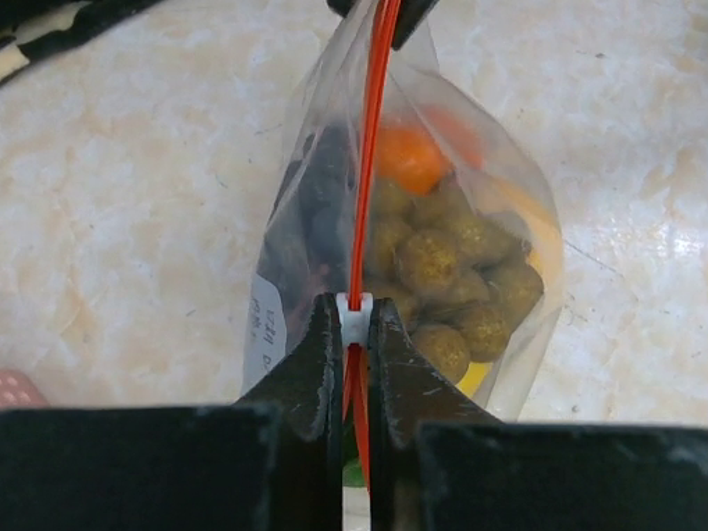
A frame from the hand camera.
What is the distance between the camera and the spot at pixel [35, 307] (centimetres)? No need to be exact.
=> 42cm.
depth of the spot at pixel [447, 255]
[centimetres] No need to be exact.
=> 18cm.
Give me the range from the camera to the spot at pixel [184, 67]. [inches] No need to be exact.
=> 17in.
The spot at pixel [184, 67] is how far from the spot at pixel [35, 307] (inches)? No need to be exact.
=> 9in.
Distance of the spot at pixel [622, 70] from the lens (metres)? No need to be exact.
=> 0.40m.
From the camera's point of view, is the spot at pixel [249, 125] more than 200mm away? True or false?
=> True.
